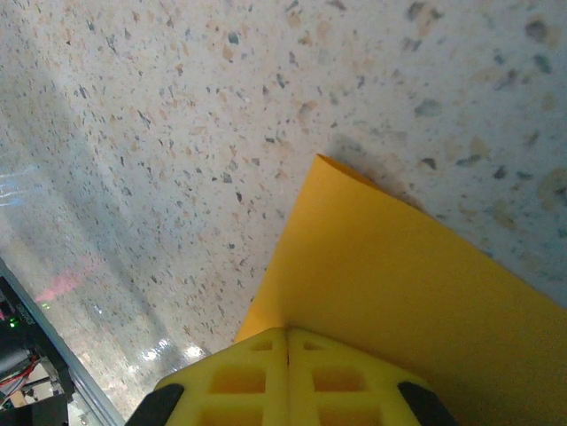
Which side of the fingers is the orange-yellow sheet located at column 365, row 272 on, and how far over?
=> 0.014 m to the right
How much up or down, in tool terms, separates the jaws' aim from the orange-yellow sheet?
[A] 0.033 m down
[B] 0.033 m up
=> [B]
